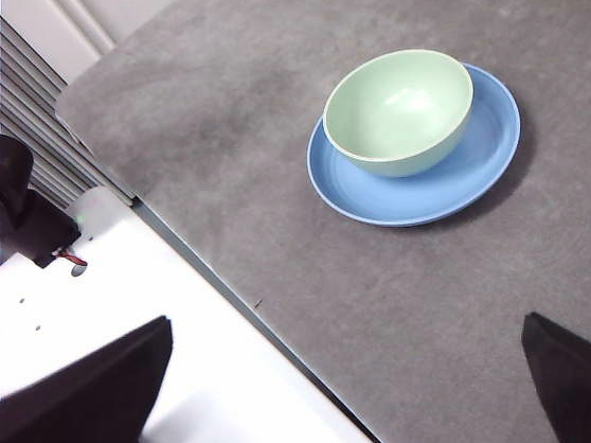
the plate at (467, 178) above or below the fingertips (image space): above
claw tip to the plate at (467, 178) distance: 32 centimeters
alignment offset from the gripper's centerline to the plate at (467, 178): right: 11 centimeters; down: 5 centimeters
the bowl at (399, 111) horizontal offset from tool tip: right: 5 centimeters
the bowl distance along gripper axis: 38 centimeters
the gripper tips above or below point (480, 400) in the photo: above
